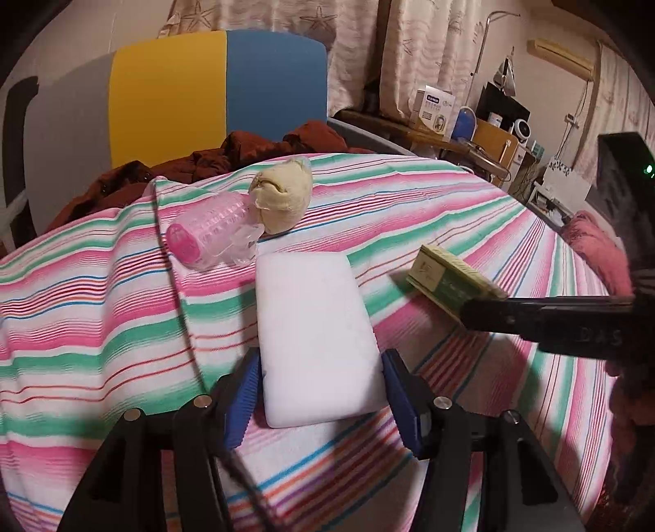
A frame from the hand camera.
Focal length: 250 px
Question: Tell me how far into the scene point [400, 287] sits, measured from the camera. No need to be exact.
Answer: 187 millimeters

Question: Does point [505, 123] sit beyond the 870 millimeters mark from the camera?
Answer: yes

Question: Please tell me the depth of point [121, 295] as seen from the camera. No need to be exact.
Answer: 134 millimeters

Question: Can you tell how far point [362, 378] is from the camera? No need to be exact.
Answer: 105 millimeters

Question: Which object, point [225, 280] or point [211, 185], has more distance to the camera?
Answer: point [211, 185]

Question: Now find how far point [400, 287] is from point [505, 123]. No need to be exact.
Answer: 2515 millimeters

